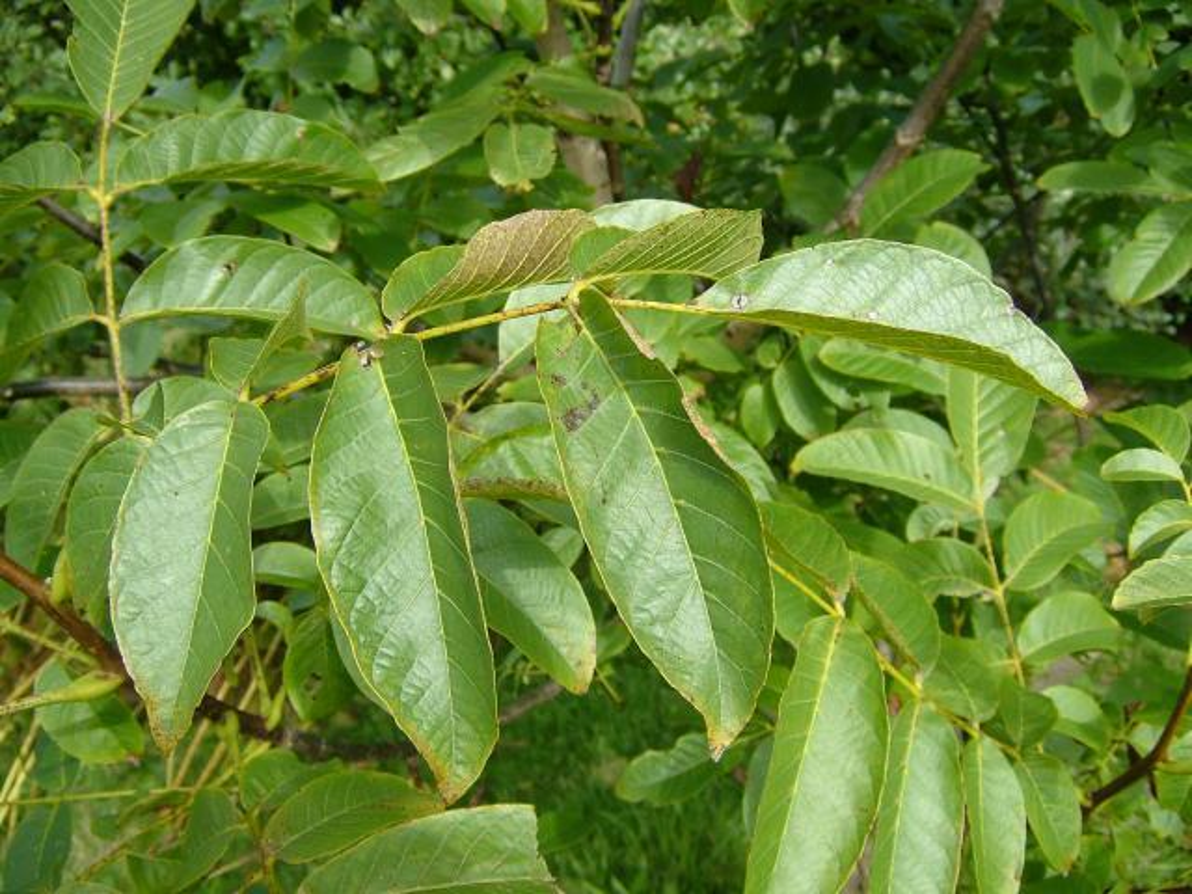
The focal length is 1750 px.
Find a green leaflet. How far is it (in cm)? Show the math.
Pixel: (660, 513)
Endpoints: (574, 311), (745, 721)
Size in the image = sqrt((745 - 574)^2 + (721 - 311)^2) = 444 px
Physical size: about 12.5 cm
Depth = focal length * physical size / size in the image = 1750 * 12.5 / 444 = 49.3 cm
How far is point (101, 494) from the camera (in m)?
0.546
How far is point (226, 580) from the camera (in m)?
0.494
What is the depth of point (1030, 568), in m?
0.679
